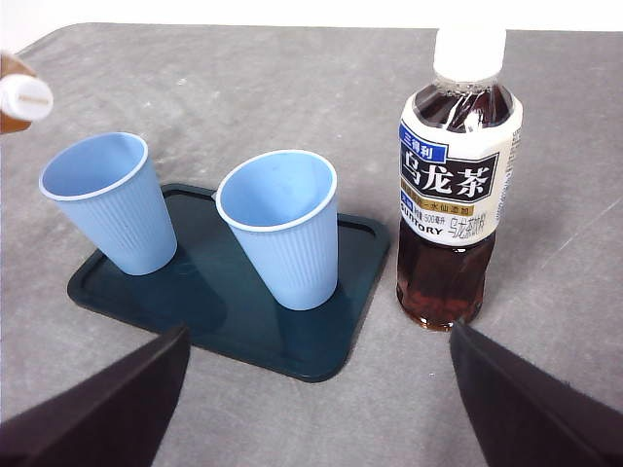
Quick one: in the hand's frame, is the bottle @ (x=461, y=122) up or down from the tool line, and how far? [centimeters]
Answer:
It's 4.6 cm up in the gripper's frame.
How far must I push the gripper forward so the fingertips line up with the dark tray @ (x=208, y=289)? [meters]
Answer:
Looks like 0.226 m.
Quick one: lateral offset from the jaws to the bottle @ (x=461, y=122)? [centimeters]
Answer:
Just about 6.5 cm to the right.
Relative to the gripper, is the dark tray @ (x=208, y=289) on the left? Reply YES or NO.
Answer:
YES.
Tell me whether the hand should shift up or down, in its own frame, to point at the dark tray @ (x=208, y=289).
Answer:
Move down.
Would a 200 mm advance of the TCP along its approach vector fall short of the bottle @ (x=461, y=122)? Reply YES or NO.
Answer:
NO.
